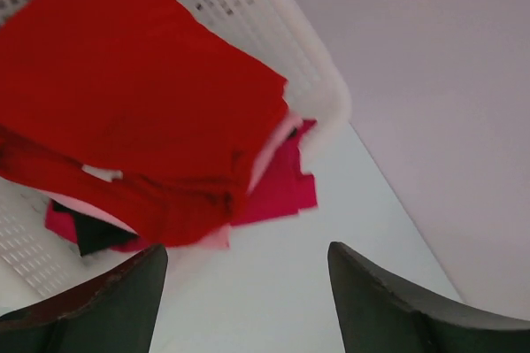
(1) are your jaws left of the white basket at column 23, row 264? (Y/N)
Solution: N
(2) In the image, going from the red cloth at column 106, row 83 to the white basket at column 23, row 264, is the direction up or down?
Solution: Down
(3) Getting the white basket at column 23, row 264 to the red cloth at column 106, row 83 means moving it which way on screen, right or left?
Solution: Right
